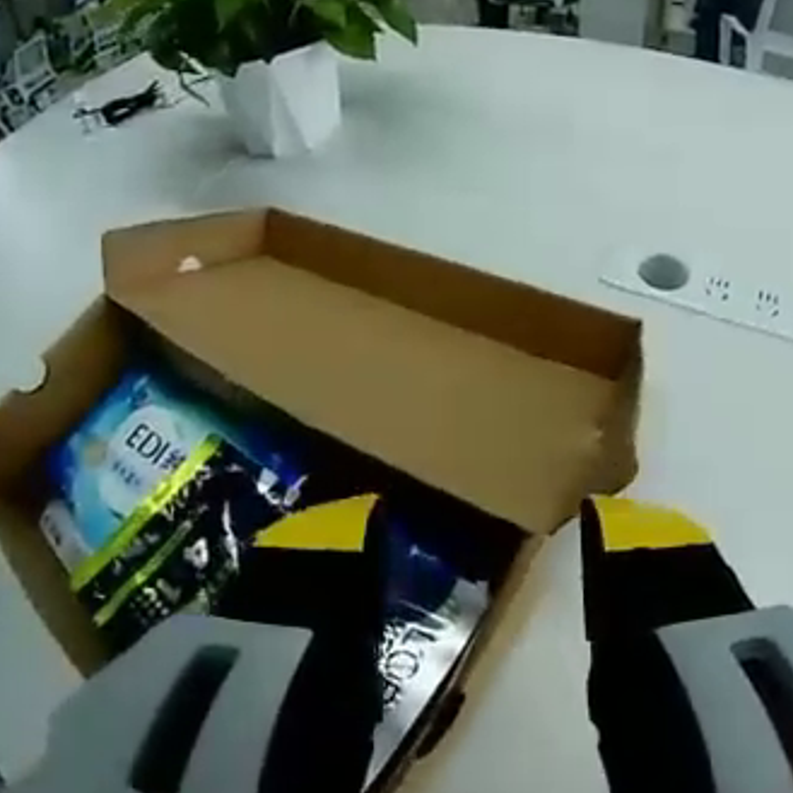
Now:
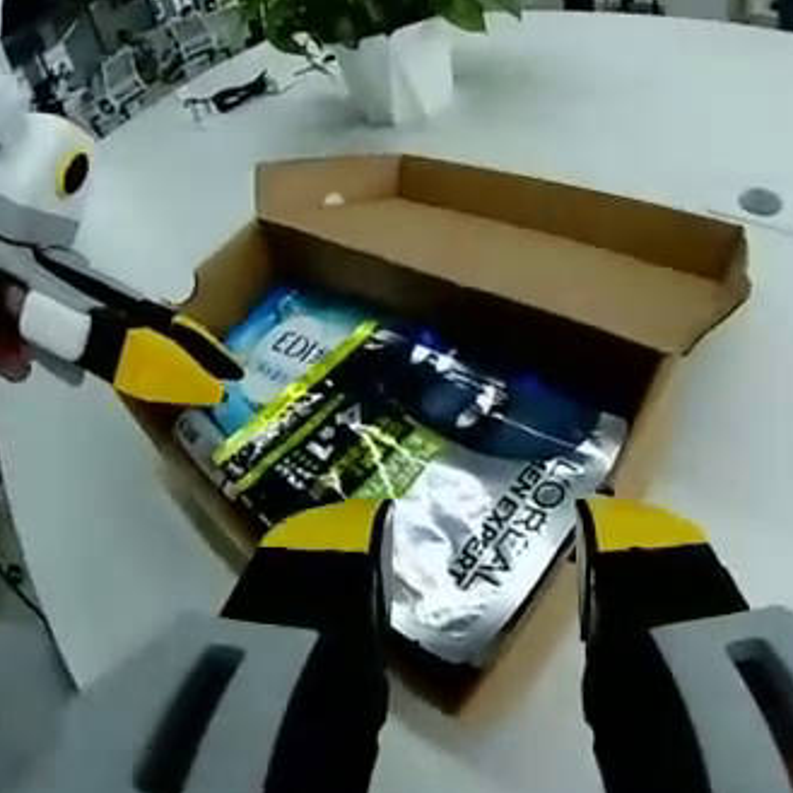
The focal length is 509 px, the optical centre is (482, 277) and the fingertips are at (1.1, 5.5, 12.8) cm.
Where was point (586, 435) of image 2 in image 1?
[441, 602]
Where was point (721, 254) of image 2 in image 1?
[617, 350]
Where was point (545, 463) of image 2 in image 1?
[402, 626]
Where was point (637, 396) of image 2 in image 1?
[501, 568]
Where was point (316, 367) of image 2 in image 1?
[172, 474]
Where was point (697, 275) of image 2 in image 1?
[590, 373]
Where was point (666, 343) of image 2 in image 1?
[532, 518]
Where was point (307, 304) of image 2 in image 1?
[162, 392]
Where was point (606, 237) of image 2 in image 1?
[488, 324]
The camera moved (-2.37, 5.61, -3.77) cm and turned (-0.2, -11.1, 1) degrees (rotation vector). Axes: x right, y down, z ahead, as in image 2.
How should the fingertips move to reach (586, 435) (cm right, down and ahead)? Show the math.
In image 1: (441, 602)
Lens distortion: too large to triangulate
Depth: about 20.3 cm
Right of the camera: about 4.4 cm
Down from the camera: about 6.6 cm
From the fingertips = (right, down, depth) - fingertips = (4.4, 6.6, 20.3) - (1.1, 5.5, 12.8) = (3.3, 1.1, 7.5) cm
If I closed now, would that point be between the fingertips? no
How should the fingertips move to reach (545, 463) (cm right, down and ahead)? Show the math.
In image 1: (402, 626)
Lens distortion: too large to triangulate
Depth: about 19.5 cm
Right of the camera: about 2.6 cm
Down from the camera: about 7.5 cm
From the fingertips = (right, down, depth) - fingertips = (2.6, 7.5, 19.5) - (1.1, 5.5, 12.8) = (1.5, 2.0, 6.7) cm
If I closed now, would that point be between the fingertips? no
